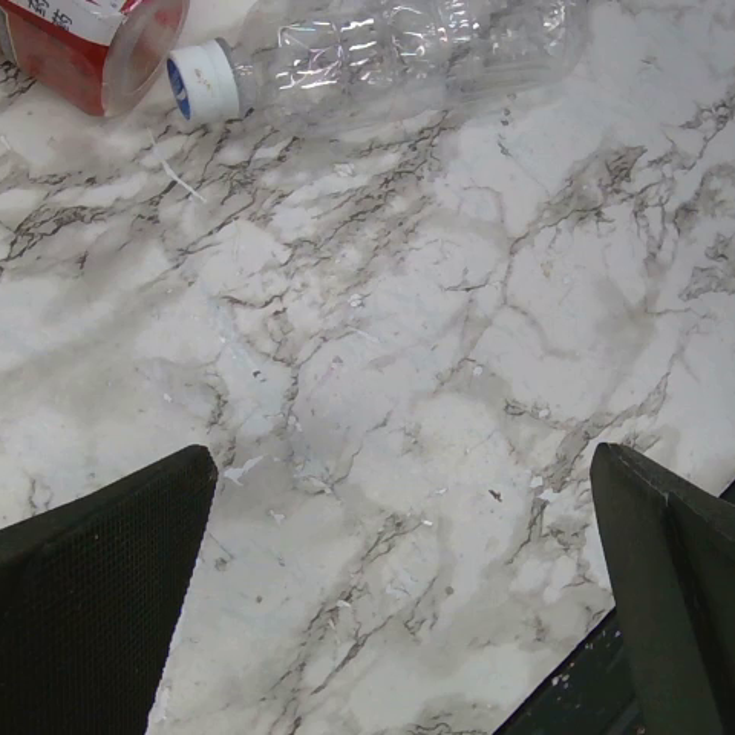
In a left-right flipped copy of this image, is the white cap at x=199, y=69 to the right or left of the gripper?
right
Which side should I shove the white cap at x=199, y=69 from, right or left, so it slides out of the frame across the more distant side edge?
left
